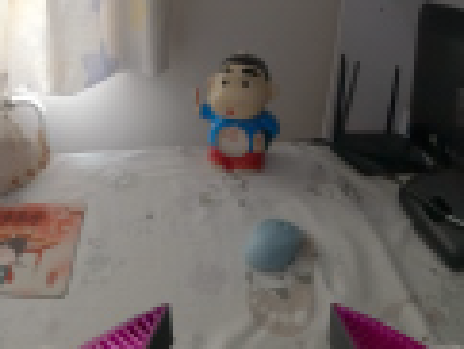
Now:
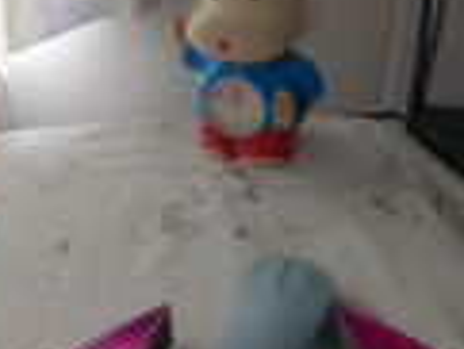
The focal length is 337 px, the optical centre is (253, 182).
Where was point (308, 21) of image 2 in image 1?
[272, 94]
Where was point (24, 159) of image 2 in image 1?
[95, 172]
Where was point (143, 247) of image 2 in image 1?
[195, 212]
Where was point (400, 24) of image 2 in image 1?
[333, 74]
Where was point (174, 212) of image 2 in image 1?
[205, 196]
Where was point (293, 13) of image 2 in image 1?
[264, 92]
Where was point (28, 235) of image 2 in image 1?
[124, 212]
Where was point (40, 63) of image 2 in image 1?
[70, 101]
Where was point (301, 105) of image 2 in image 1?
[267, 140]
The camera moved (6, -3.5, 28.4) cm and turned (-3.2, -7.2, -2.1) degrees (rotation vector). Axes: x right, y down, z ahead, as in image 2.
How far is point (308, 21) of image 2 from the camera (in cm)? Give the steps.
Same point in image 1: (272, 94)
Lens distortion: too large to triangulate
Estimated depth ≈ 28.5 cm
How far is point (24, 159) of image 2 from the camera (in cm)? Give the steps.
Same point in image 1: (95, 172)
Lens distortion: too large to triangulate
Estimated depth ≈ 35.0 cm
